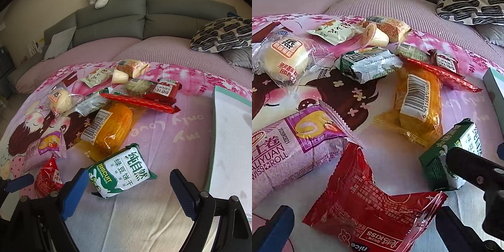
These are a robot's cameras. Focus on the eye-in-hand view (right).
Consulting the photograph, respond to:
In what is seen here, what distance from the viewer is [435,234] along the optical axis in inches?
4.93

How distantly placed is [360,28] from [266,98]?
8.40 inches

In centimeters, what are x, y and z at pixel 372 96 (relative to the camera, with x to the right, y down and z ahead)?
(-0.6, -3.4, 20.6)

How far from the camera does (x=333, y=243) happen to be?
4.22 inches

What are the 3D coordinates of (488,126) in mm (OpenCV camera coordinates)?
(162, -6, 227)

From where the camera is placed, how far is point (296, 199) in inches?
4.78

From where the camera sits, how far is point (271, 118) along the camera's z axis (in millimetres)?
164

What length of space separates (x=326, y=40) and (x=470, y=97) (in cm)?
23.6

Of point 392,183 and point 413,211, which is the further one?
point 392,183

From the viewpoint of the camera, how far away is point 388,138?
175 millimetres

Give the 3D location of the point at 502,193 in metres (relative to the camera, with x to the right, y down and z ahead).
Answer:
(0.058, 0.028, 0.064)

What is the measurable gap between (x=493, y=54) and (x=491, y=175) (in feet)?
1.794

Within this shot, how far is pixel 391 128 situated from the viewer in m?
0.166

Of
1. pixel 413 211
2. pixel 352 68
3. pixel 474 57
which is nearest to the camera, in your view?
pixel 413 211

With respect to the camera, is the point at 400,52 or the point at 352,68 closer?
the point at 352,68

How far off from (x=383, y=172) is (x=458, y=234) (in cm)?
8.9

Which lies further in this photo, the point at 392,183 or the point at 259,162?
the point at 392,183

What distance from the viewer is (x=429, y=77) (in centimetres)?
18.7

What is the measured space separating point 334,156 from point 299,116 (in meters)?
0.044

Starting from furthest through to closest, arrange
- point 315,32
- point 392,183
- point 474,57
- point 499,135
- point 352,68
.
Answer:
point 474,57, point 315,32, point 499,135, point 352,68, point 392,183

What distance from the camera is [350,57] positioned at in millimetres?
202

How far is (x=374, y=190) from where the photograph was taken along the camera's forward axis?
0.093 metres

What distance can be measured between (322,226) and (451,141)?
12.0cm
